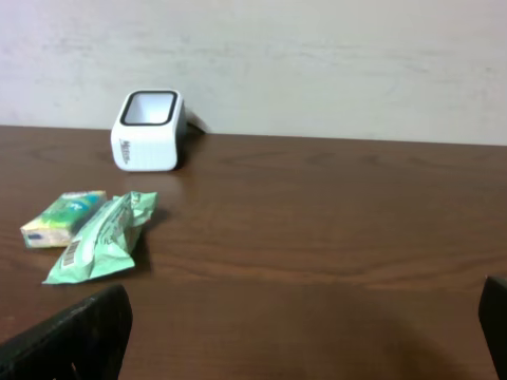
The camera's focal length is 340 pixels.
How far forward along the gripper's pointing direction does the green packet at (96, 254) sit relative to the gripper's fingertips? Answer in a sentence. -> The gripper's remaining advance to be level with the green packet at (96, 254) is 17.4 cm.
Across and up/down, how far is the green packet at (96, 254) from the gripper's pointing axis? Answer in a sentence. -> To center the green packet at (96, 254) on the tool axis, the gripper moves 17.8 cm to the left and 10.5 cm down.
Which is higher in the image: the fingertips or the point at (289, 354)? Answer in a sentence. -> In the image, the fingertips appear higher than the point at (289, 354).
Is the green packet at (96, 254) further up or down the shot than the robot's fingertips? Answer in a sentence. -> The green packet at (96, 254) is further up in the shot.
